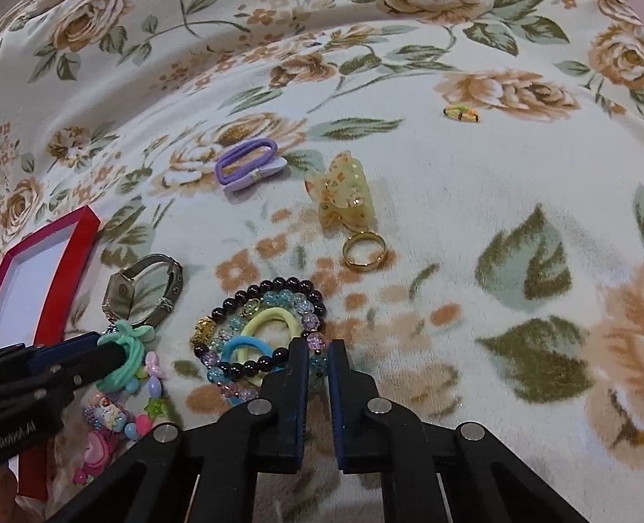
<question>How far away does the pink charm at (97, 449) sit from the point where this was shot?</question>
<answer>106 mm.</answer>
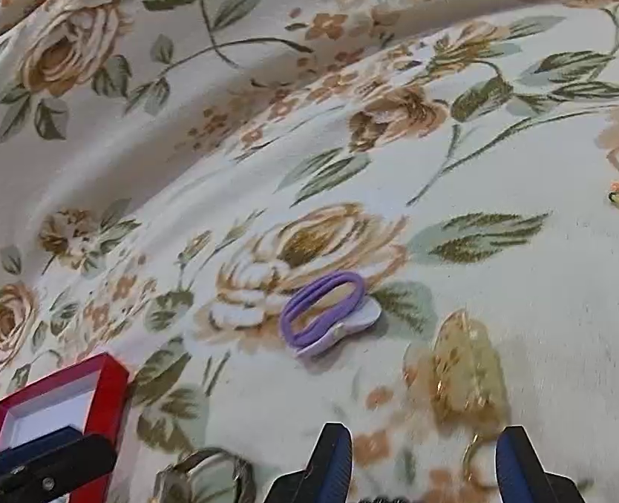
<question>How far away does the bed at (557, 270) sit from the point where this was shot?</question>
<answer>186 mm.</answer>
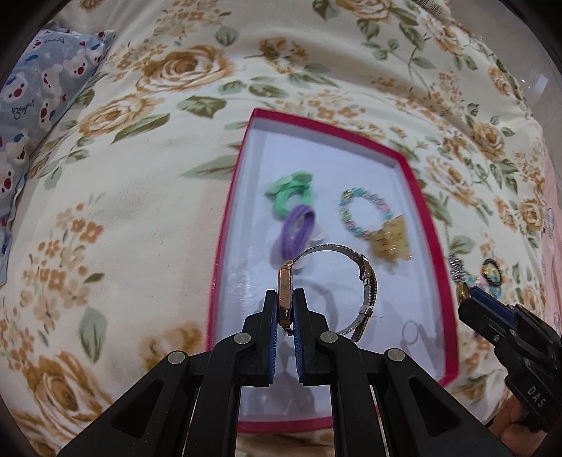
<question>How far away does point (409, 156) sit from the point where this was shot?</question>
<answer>299 mm.</answer>
